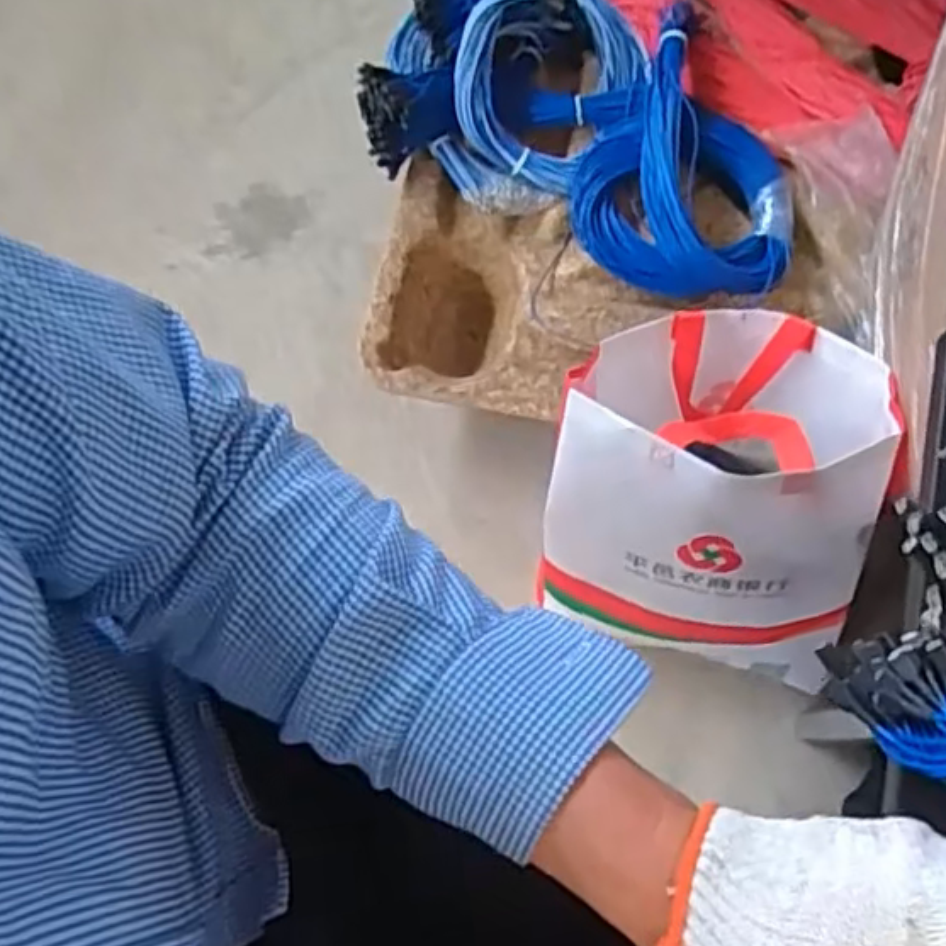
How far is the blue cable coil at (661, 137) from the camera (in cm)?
101.0
